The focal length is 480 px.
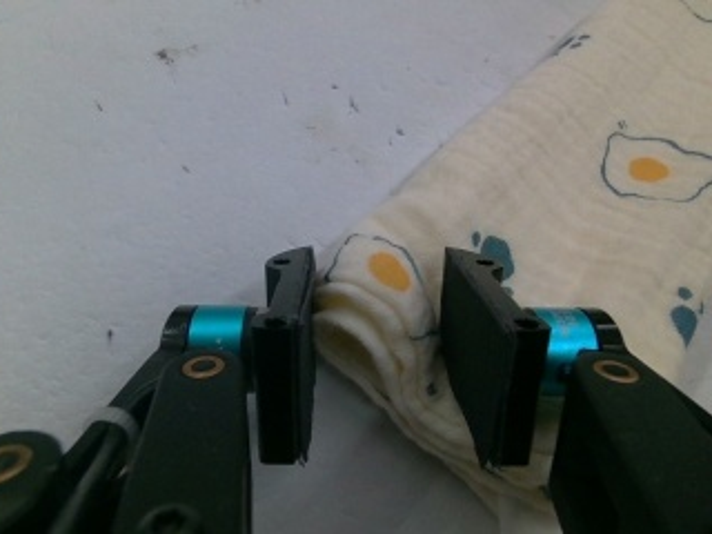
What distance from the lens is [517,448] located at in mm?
76

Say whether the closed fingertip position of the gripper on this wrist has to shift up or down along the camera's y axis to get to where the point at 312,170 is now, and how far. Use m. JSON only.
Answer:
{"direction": "up", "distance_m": 0.034}

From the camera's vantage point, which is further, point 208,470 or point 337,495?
point 337,495

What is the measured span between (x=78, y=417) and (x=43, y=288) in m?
0.031

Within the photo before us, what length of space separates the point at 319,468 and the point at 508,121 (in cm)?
11.6

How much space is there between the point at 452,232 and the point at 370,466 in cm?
5.8

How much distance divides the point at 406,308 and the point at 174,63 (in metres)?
0.106

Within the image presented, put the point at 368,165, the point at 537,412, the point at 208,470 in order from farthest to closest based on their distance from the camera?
the point at 368,165, the point at 537,412, the point at 208,470

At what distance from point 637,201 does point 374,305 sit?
0.370 ft

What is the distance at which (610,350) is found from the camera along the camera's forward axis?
3.34 inches

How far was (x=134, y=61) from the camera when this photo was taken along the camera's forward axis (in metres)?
0.140

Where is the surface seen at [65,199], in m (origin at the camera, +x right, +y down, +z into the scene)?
(-0.071, -0.017, 0.115)

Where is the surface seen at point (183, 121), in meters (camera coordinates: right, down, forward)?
(-0.049, -0.041, 0.133)

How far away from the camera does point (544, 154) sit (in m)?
0.156

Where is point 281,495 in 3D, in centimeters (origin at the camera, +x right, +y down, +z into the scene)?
(-1.5, 4.5, 9.5)

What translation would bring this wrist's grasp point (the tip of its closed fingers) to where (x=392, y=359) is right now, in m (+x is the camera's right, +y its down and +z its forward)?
(0.003, 0.010, -0.023)

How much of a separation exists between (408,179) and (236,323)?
0.229 feet

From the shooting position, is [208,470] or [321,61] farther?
[321,61]

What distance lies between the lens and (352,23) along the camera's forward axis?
168mm

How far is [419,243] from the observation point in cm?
11.2

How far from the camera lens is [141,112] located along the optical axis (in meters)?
0.132

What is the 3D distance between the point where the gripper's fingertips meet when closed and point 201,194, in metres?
0.052

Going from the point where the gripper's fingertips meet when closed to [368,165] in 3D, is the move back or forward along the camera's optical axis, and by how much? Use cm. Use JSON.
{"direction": "forward", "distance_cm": 2.5}

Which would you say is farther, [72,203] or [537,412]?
[72,203]

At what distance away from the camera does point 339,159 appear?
13.8 cm

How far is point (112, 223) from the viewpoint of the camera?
0.375 ft

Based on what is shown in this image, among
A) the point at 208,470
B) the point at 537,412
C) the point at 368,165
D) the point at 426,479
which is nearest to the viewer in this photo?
the point at 208,470
